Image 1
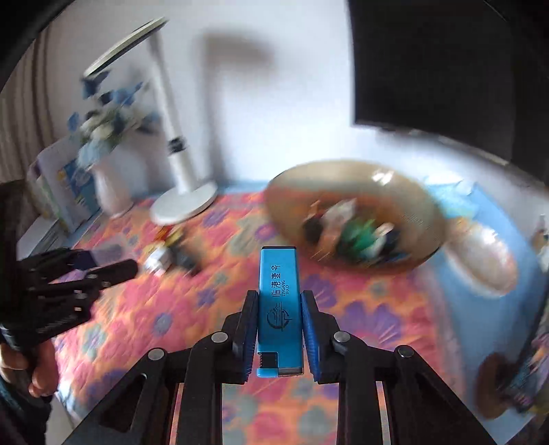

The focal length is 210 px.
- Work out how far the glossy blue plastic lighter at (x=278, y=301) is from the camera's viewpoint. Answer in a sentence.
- Relative to the camera, the glossy blue plastic lighter at (x=278, y=301) sits at a depth of 0.113 meters.
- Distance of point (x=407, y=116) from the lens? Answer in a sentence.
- Seen from the camera, point (x=407, y=116) lies at a depth of 0.262 meters.
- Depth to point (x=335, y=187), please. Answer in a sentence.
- The camera sees point (x=335, y=187) at a depth of 0.382 meters.
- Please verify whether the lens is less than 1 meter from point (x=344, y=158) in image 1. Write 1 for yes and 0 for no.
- 1
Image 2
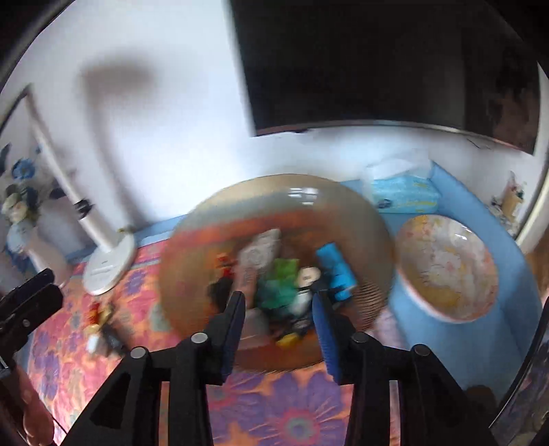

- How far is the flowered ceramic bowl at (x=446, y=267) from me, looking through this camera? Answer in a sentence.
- The camera sees the flowered ceramic bowl at (x=446, y=267) at a depth of 0.237 meters.
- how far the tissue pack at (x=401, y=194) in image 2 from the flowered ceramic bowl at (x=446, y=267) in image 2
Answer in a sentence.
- A string stretched from the tissue pack at (x=401, y=194) in image 2 to the flowered ceramic bowl at (x=446, y=267) in image 2 would measure 0.141 meters.
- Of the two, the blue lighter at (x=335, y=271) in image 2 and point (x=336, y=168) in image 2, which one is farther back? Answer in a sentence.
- Of the blue lighter at (x=335, y=271) in image 2 and point (x=336, y=168) in image 2, the one with the larger depth is point (x=336, y=168) in image 2.
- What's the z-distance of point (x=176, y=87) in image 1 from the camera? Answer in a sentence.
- The camera is separated from point (x=176, y=87) in image 1 by 0.352 meters.
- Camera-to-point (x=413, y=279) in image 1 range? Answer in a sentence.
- Point (x=413, y=279) in image 1 sits 0.236 meters from the camera.
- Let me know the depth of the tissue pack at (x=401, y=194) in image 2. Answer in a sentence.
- The distance between the lens and the tissue pack at (x=401, y=194) in image 2 is 0.303 meters.
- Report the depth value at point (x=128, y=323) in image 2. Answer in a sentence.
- Point (x=128, y=323) in image 2 is at a depth of 0.249 meters.
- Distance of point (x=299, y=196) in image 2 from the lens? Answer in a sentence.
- The camera sees point (x=299, y=196) in image 2 at a depth of 0.311 meters.
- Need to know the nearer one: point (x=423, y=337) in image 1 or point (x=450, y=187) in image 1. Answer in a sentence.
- Between point (x=423, y=337) in image 1 and point (x=450, y=187) in image 1, the one more in the foreground is point (x=423, y=337) in image 1.
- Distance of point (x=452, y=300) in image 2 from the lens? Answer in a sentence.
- Point (x=452, y=300) in image 2 appears at a camera distance of 0.203 meters.
